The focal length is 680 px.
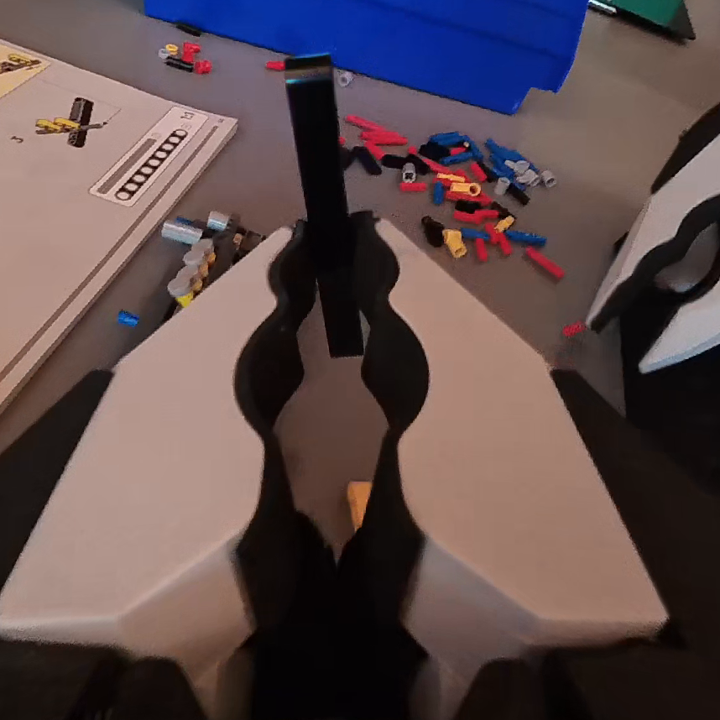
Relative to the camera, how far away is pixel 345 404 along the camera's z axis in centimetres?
25.7

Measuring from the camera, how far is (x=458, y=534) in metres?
0.075

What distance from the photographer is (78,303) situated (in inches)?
9.76

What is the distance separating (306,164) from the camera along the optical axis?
12.0cm

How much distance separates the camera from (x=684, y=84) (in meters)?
0.642

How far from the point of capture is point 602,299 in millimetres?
291

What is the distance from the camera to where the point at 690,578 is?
0.235ft

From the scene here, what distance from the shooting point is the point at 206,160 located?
0.331m

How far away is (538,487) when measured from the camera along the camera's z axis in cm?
8.1
